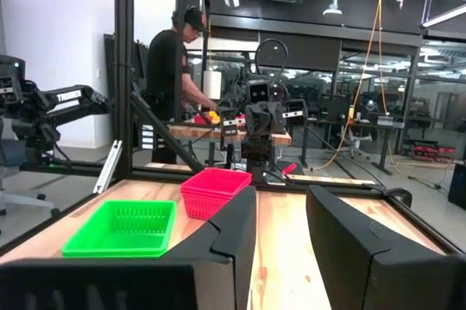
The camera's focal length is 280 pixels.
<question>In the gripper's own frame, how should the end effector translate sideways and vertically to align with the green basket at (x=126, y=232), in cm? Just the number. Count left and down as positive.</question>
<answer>+23.7, +23.1</answer>
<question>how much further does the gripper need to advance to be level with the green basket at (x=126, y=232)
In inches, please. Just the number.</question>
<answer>11.6</answer>
